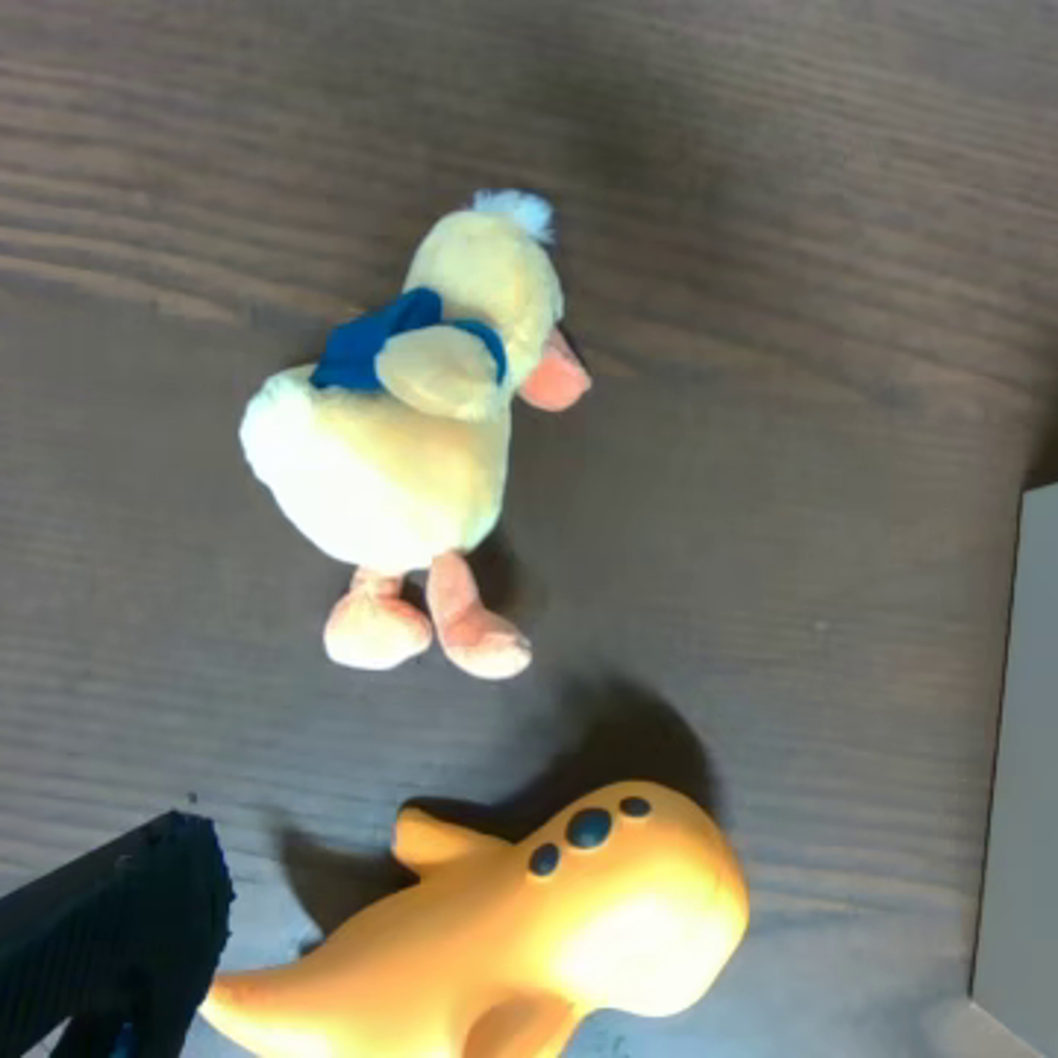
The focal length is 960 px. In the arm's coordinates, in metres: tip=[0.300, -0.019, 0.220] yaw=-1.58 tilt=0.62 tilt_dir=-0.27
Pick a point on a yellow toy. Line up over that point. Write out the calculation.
Yellow toy: pixel (568, 924)
Where the gripper would land: (529, 728)
Error right in the image ≈ 0.008 m
Error up in the image ≈ -0.049 m
Image right, in the arm's axes = (cos(yaw), sin(yaw)) = (cos(-1.58), sin(-1.58)) = (-0.009, -1.000)
Image up, in the arm's axes = (-sin(yaw), cos(yaw)) = (1.000, -0.009)
Move = error right × image right + error up × image up = 0.008 × (-0.009, -1.000) + (-0.049) × (1.000, -0.009) = (-0.049, -0.008) m
Goal = tip + move = (0.300, -0.019) + (-0.049, -0.008) = (0.251, -0.027) m
Distance to move = √((-0.049)² + (-0.008)²) = 0.050 m
Lined up to begin with (within 0.02 m)? 0.050 ≥ 0.02, so no
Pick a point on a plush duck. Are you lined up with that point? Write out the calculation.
Plush duck: pixel (377, 424)
Where the gripper would land: (529, 728)
Error right in the image ≈ -0.048 m
Error up in the image ≈ 0.086 m
Image right, in the arm's axes = (cos(yaw), sin(yaw)) = (cos(-1.58), sin(-1.58)) = (-0.009, -1.000)
Image up, in the arm's axes = (-sin(yaw), cos(yaw)) = (1.000, -0.009)
Move = error right × image right + error up × image up = -0.048 × (-0.009, -1.000) + 0.086 × (1.000, -0.009) = (0.086, 0.047) m
Goal = tip + move = (0.300, -0.019) + (0.086, 0.047) = (0.386, 0.028) m
Distance to move = √(0.086² + 0.047²) = 0.098 m
Lined up (within 0.02 m)? 0.098 ≥ 0.02, so no
